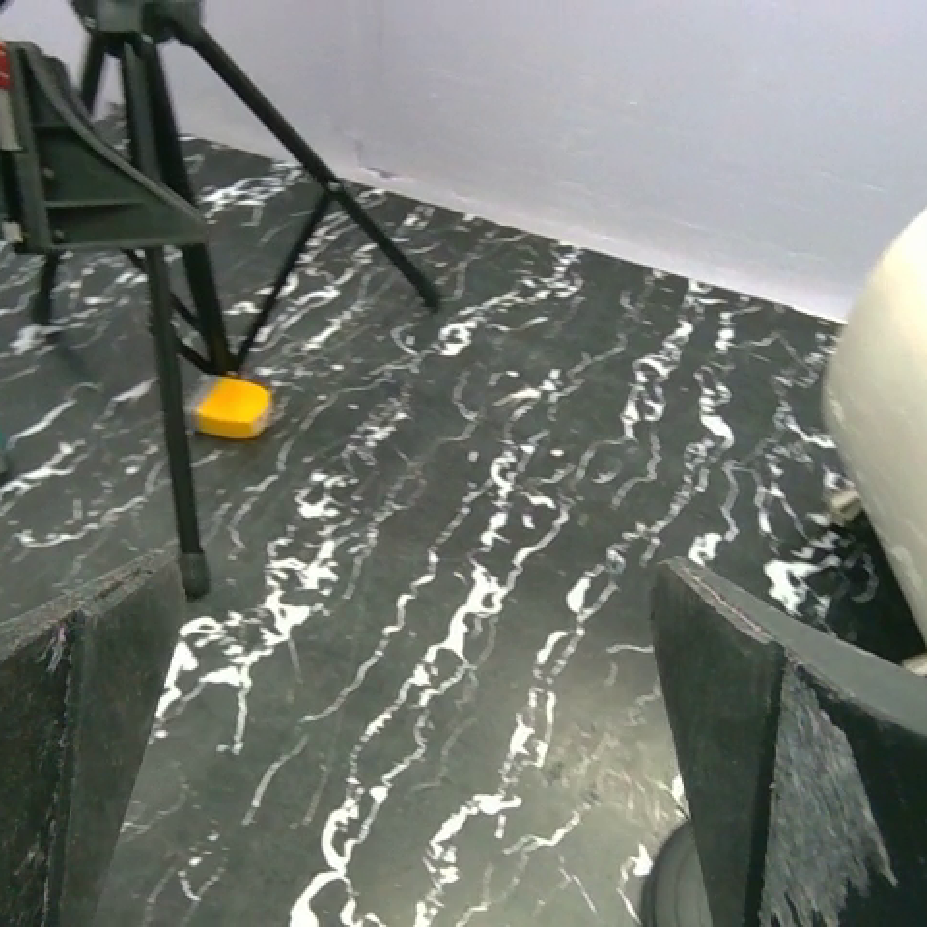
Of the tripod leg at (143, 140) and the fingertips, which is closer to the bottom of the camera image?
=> the fingertips
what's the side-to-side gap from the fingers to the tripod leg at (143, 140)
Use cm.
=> 15.1 cm to the left
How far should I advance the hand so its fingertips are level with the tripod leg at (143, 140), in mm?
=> 334 mm
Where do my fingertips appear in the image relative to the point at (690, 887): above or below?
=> above
